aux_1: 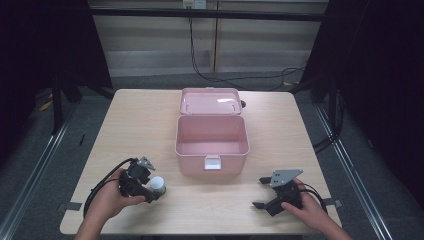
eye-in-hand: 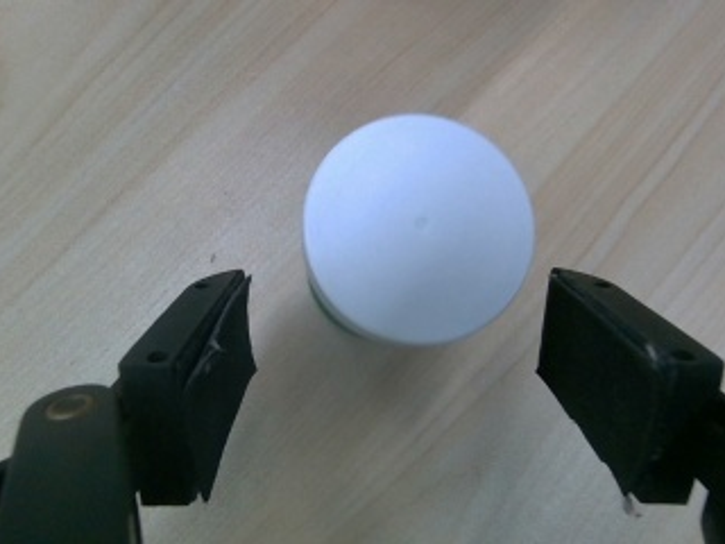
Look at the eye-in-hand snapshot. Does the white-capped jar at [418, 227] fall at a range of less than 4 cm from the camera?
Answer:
No
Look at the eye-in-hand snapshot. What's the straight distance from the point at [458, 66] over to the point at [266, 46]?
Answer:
5.8 cm
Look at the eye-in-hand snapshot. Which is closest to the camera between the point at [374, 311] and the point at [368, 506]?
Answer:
The point at [374, 311]
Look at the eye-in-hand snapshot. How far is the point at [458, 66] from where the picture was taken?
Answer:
14.9 cm
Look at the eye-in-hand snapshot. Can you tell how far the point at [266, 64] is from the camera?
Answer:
14.2 cm
